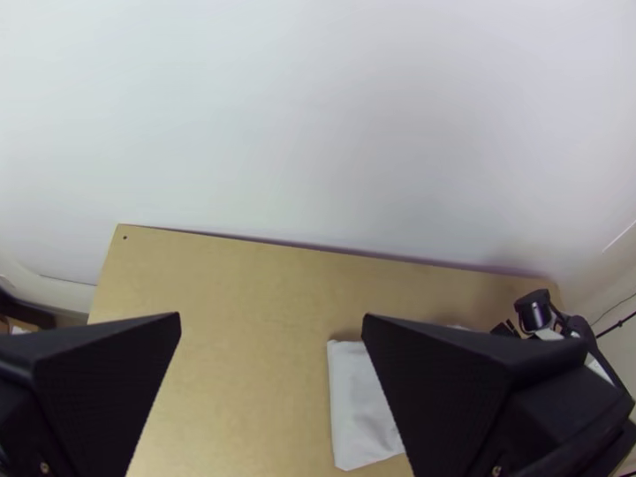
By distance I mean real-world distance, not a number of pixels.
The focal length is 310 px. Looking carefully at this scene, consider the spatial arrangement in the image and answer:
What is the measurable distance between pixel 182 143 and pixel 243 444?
16.39 inches

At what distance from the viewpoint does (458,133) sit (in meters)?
0.37

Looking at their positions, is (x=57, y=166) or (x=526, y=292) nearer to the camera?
(x=57, y=166)

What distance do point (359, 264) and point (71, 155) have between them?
1.720 feet

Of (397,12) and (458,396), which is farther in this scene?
(397,12)

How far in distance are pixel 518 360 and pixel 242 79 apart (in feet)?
1.09

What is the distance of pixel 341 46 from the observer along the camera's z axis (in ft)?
0.88

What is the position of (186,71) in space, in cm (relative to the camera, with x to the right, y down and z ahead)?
(-13.4, -18.2, 27.0)

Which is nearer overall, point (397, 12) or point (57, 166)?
point (397, 12)

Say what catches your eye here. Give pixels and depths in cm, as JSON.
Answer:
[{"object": "t-shirt", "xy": [363, 411], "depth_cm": 41.5}]

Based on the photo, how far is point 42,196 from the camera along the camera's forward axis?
37.9 cm

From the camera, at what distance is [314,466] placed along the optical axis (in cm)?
35.0

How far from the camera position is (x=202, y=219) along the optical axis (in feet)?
1.58

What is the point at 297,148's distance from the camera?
0.38 metres

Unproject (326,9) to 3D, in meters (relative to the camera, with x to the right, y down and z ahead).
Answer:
(0.017, -0.220, 0.233)

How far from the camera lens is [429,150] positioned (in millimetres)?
396

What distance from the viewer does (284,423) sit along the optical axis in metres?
0.38

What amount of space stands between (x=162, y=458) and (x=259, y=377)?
0.19 m
